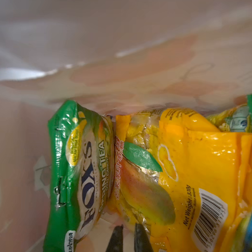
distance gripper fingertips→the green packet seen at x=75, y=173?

6.2cm

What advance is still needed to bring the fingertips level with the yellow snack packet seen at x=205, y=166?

4.1cm

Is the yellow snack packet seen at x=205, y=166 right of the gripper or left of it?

right

